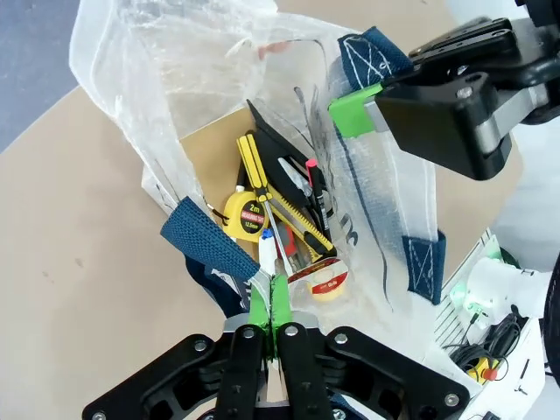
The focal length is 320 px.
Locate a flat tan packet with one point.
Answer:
(211, 144)

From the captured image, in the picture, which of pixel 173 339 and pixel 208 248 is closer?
pixel 208 248

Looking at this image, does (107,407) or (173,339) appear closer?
(107,407)

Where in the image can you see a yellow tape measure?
[247,216]

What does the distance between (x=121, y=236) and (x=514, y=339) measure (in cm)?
109.5

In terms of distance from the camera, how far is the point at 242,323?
4.72 inches

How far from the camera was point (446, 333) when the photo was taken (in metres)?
0.70

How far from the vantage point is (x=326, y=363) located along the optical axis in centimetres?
10.3

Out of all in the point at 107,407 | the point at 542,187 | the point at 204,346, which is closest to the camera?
the point at 107,407

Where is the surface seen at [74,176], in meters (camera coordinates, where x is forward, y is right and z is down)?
(0.340, -0.272, -0.063)

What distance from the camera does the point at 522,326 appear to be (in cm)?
81.7

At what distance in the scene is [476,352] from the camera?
0.71 m

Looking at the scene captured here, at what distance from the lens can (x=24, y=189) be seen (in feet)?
1.04

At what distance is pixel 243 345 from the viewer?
0.335ft

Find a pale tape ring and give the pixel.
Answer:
(332, 282)

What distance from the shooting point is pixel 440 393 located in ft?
0.25

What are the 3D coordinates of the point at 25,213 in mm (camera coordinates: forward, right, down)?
(319, -347, -15)

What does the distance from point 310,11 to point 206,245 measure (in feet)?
1.49

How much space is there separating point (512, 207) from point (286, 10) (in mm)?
1279

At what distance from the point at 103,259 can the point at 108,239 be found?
0.03 meters
